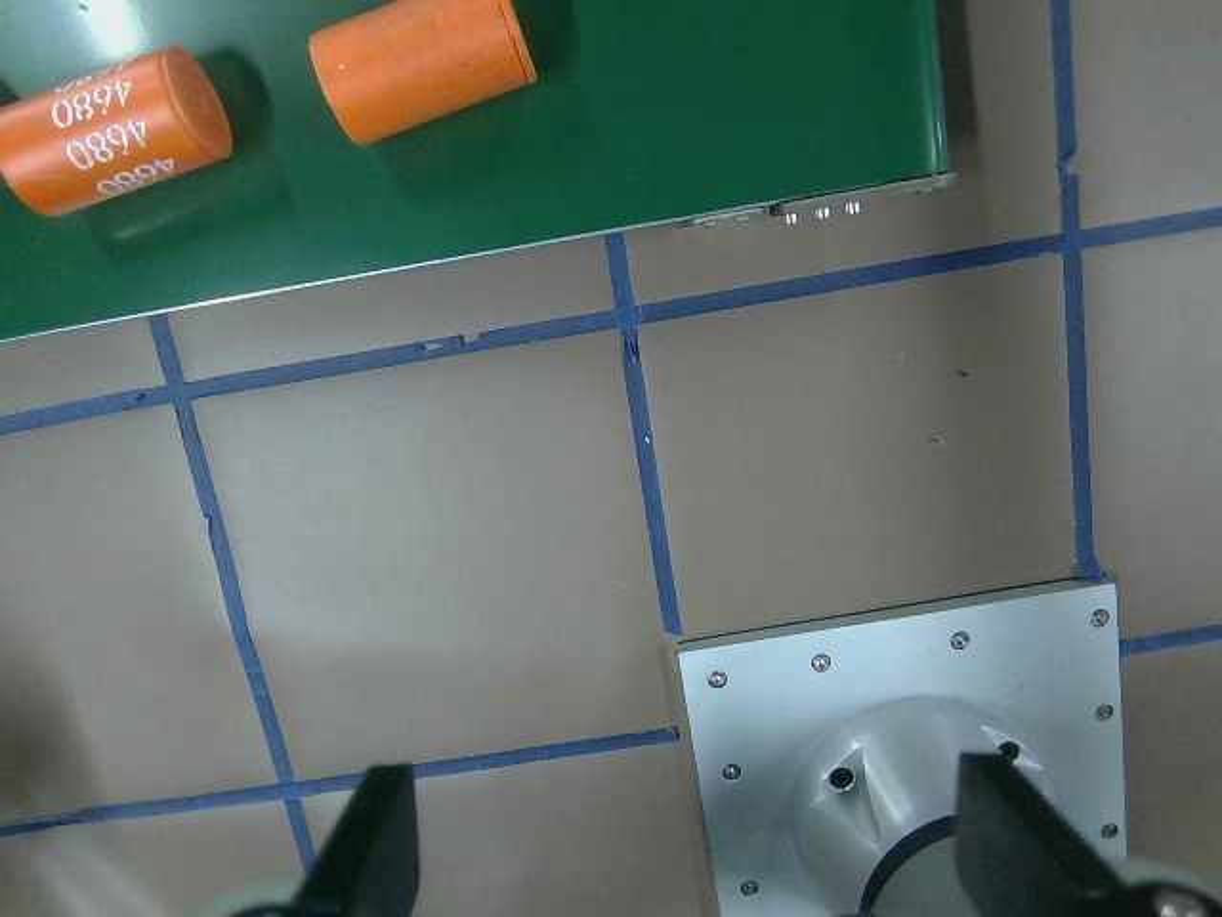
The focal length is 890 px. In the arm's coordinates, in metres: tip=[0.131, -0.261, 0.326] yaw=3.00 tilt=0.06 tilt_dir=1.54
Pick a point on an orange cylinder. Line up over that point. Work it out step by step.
Orange cylinder: at (142, 123)
Spot straight below the gripper: (634, 462)
Error right in the picture ≈ -0.197 m
Error up in the picture ≈ 0.162 m
Picture right, in the arm's axes = (cos(yaw), sin(yaw)) = (cos(3.00), sin(3.00)) = (-0.990, 0.141)
Picture up, in the arm's axes = (-sin(yaw), cos(yaw)) = (-0.141, -0.990)
Move = error right · picture right + error up · picture up = -0.197 · (-0.990, 0.141) + 0.162 · (-0.141, -0.990) = (0.172, -0.188) m
New position = tip + move = (0.131, -0.261) + (0.172, -0.188) = (0.303, -0.449) m
Distance to move = √(0.172² + (-0.188)²) = 0.255 m
Lined up to begin with (within 0.02 m)? 0.255 ≥ 0.02, so no
